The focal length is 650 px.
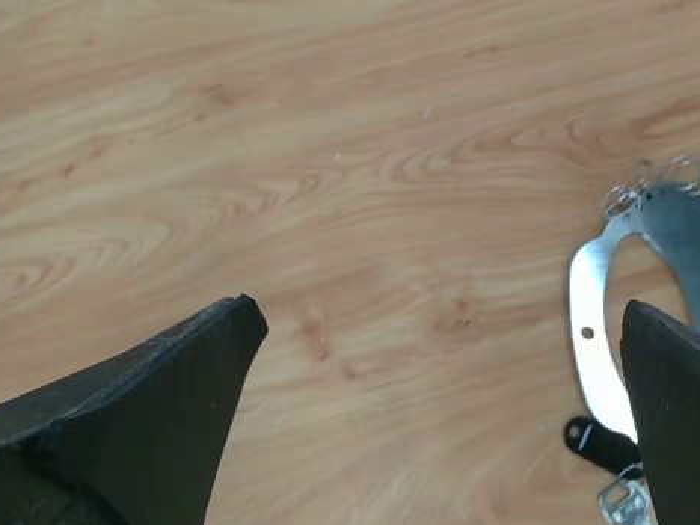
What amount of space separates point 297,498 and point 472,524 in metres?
0.101

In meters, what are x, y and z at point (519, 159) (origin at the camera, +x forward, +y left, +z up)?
(0.402, -0.108, 0.066)

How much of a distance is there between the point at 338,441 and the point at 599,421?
0.492ft

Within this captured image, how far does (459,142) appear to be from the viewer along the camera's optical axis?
0.413 m

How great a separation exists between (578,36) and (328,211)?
202mm

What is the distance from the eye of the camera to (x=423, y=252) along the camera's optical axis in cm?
40.2

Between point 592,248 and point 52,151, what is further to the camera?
point 52,151

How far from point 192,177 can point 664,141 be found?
1.007 feet

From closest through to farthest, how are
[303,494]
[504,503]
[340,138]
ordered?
[504,503]
[303,494]
[340,138]

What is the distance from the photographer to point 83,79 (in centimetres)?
48.5

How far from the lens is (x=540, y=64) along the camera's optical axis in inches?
16.27

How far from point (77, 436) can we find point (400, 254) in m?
0.329

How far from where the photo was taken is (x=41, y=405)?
0.092 m

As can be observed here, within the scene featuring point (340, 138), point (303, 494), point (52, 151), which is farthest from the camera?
point (52, 151)

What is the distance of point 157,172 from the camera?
0.454m

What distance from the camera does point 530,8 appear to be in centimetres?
42.4

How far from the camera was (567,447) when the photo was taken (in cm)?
35.6

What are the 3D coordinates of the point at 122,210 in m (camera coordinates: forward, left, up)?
(0.453, 0.148, 0.035)

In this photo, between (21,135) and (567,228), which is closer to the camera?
(567,228)

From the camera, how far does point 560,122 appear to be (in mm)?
401

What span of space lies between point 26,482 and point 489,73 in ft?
1.303

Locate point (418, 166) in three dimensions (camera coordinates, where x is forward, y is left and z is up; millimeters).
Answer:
(416, -45, 62)

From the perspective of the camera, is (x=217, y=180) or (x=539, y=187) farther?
(x=217, y=180)
